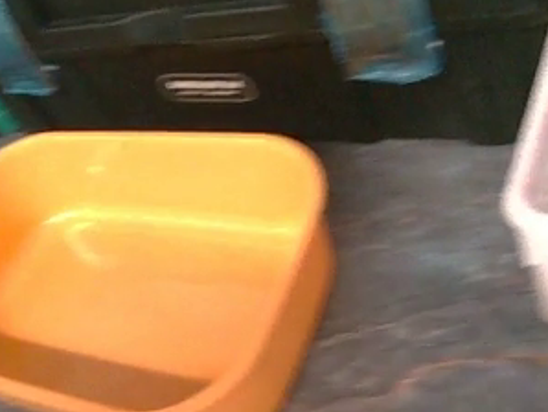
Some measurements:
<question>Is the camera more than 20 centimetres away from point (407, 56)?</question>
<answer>yes</answer>
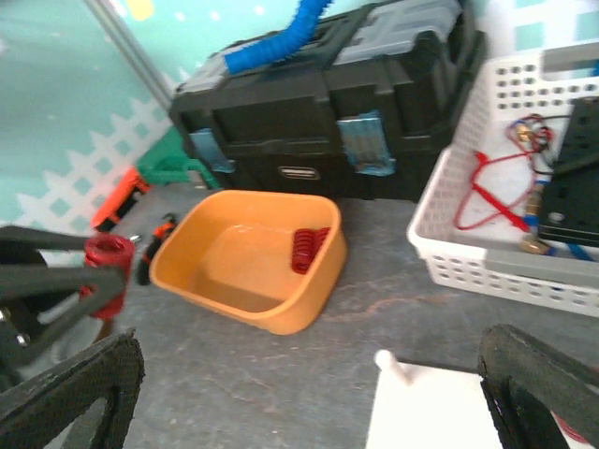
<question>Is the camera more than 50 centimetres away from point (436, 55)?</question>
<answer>no</answer>
